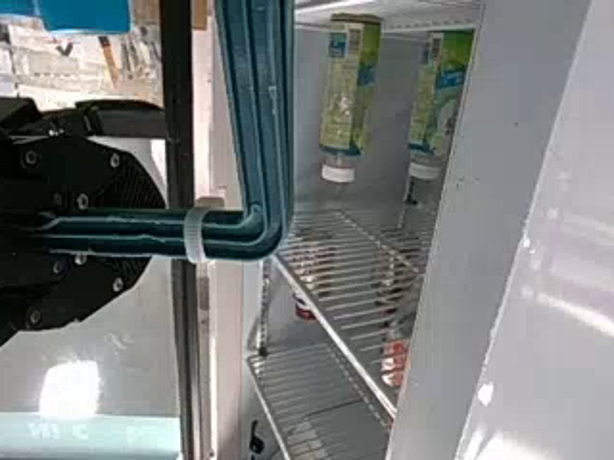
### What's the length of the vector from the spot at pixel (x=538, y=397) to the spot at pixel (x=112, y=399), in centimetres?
84.1

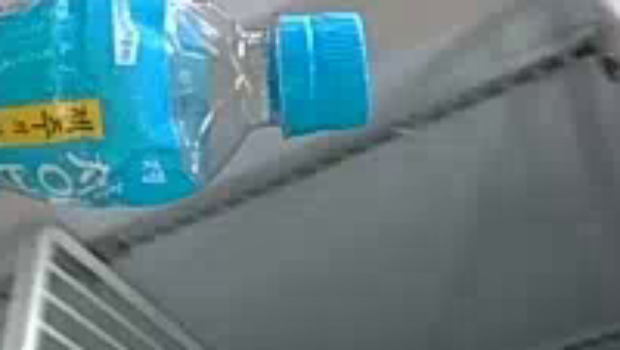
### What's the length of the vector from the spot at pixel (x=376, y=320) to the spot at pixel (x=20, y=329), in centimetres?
25.0

